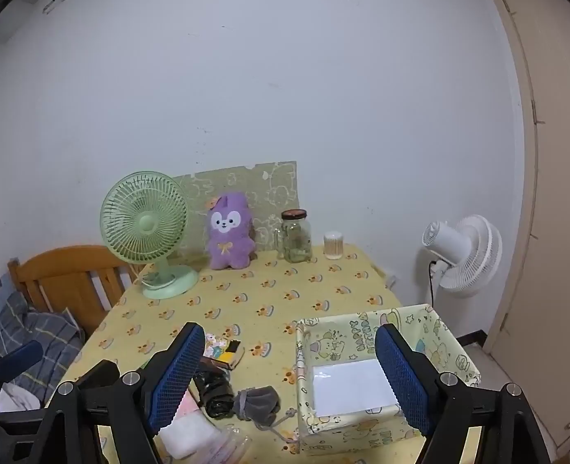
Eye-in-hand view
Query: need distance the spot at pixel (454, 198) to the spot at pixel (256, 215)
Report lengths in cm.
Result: 74.0 cm.
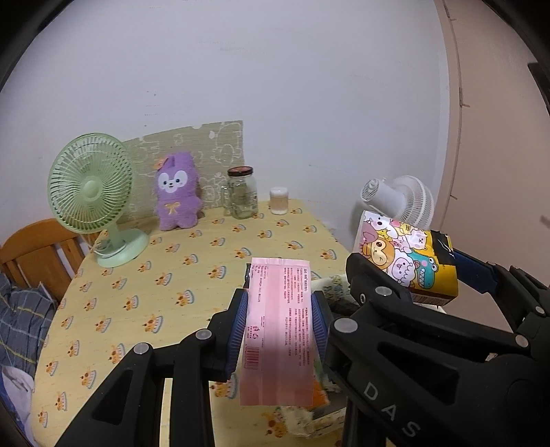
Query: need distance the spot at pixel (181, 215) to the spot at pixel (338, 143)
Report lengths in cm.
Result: 58.0 cm.
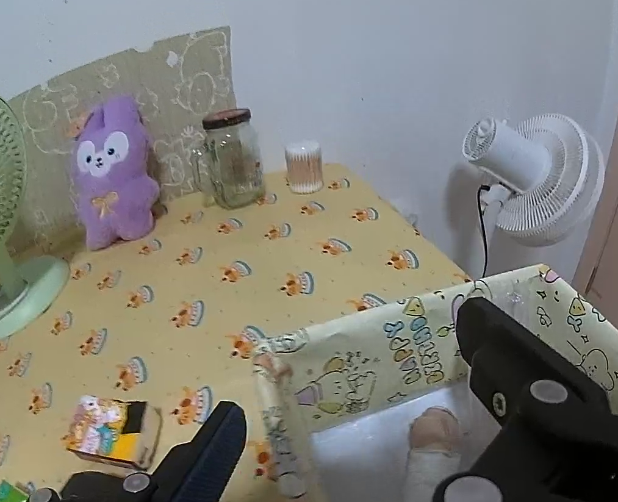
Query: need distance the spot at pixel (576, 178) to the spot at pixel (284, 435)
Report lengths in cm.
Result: 65.2 cm.
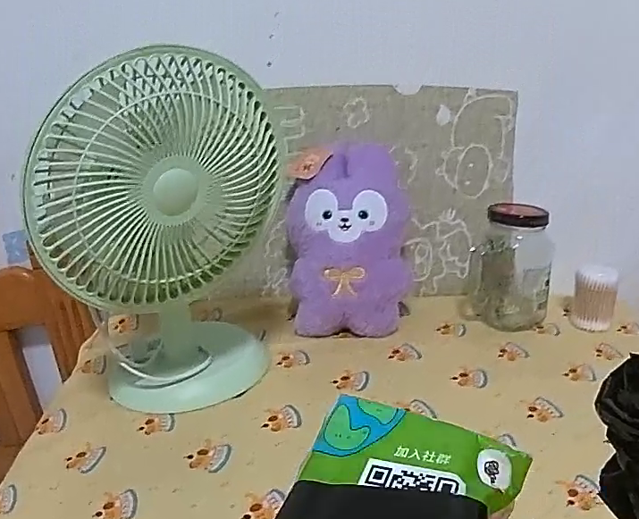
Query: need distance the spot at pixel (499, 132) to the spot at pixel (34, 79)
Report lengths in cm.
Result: 59.5 cm.
